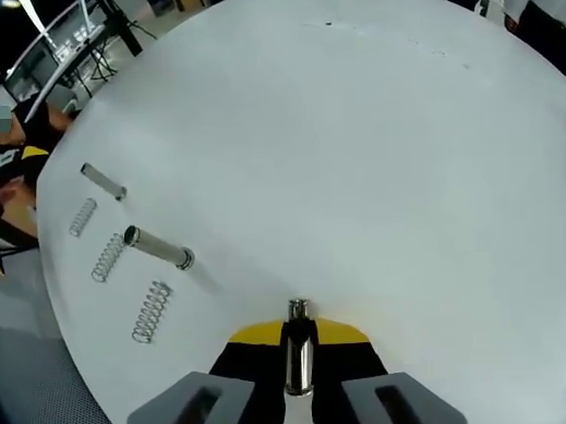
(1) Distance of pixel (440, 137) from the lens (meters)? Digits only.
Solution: 0.162
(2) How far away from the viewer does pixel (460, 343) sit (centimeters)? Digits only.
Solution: 9.9
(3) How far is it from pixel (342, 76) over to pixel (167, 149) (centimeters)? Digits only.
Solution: 19.9
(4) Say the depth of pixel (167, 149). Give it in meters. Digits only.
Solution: 0.213
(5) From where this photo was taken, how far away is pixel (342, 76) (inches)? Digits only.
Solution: 8.3
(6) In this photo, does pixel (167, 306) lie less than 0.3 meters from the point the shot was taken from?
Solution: yes
